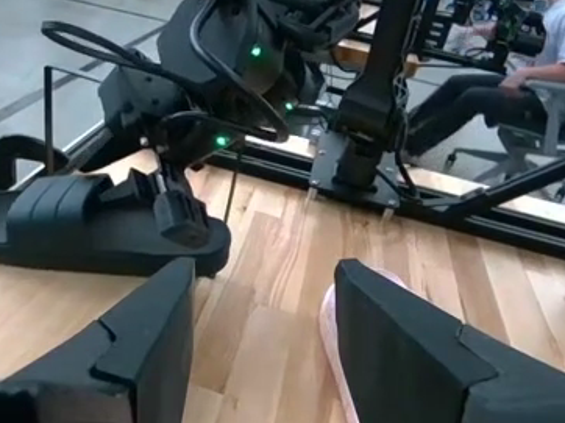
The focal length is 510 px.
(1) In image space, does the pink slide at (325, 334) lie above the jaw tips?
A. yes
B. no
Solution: B. no
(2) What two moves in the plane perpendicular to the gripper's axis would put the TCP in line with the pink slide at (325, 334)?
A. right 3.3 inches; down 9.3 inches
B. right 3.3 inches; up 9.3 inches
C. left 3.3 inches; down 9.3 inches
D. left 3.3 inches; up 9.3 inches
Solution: A. right 3.3 inches; down 9.3 inches
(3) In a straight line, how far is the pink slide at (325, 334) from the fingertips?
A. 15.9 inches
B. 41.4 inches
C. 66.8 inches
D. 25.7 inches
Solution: A. 15.9 inches
